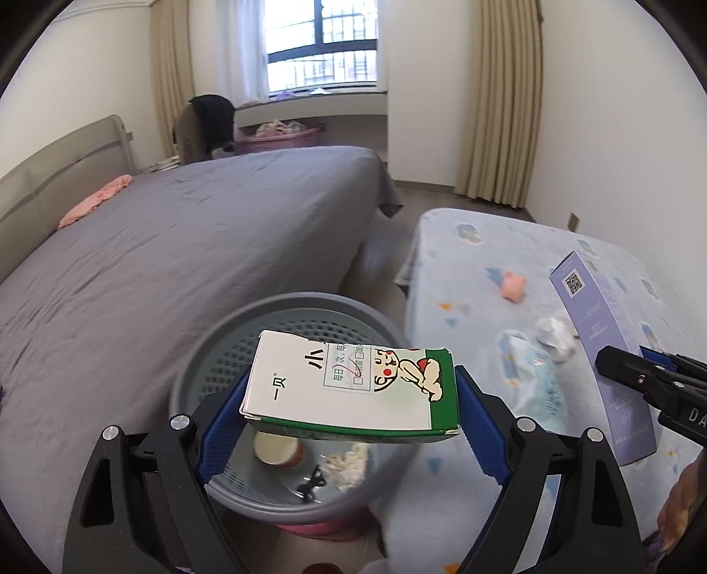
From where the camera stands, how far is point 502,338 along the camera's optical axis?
299 mm

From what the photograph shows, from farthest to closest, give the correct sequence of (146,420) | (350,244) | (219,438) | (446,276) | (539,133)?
(539,133) > (350,244) > (446,276) > (146,420) > (219,438)

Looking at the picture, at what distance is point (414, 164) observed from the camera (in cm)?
182.3

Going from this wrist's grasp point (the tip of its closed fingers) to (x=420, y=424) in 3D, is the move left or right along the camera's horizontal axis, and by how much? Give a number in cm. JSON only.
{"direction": "right", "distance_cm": 2.3}

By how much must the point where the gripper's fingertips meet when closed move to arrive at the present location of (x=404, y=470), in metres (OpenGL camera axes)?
(0.043, -0.113, -0.062)

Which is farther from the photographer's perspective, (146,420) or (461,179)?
(461,179)

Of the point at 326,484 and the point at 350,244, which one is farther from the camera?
the point at 350,244

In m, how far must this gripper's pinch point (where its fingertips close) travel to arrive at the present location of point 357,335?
0.211

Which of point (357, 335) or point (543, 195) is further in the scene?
point (543, 195)

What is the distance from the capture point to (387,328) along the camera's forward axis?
290 millimetres

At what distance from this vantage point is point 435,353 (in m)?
0.105

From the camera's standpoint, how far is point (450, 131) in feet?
5.137

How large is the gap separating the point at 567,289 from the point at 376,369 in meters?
0.149

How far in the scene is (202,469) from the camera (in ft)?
0.184

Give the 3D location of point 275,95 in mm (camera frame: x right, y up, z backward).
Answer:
(-803, 2049, -2129)

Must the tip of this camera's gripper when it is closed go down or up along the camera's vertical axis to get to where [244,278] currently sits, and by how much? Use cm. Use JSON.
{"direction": "up", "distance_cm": 6.1}

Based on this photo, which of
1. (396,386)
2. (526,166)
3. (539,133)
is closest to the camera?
(396,386)

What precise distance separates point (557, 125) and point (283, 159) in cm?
153.0

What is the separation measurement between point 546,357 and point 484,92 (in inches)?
70.49

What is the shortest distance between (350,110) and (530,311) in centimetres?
211.4

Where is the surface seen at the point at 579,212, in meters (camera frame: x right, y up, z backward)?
(1.093, 0.403, -0.929)

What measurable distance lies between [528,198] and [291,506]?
2.085 m

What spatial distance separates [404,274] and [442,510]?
600 millimetres

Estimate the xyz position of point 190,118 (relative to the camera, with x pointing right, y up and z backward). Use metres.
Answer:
(-1.088, 1.173, -1.268)

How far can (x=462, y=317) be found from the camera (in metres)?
0.328

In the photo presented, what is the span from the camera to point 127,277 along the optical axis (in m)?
0.379

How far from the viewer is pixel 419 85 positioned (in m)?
1.405
